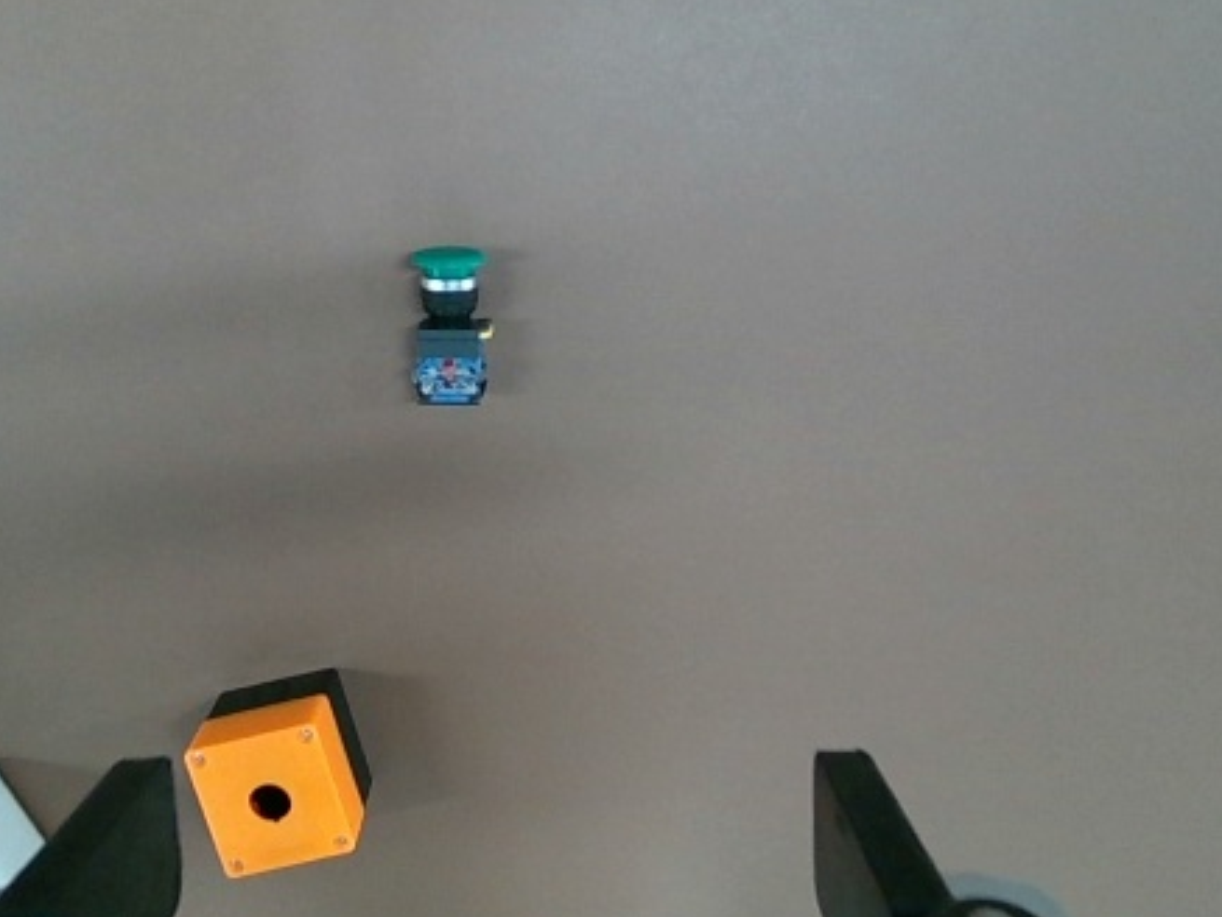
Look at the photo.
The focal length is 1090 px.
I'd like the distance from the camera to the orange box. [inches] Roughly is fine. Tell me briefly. I'd say 22 inches.
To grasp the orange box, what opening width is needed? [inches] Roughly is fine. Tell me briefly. Approximately 3 inches.
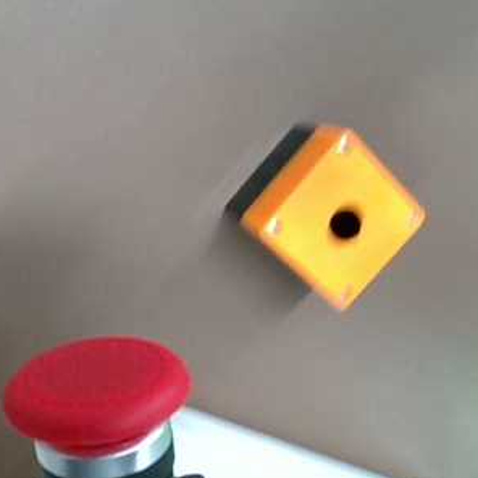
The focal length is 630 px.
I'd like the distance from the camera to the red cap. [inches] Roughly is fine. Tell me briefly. I'd say 5 inches.
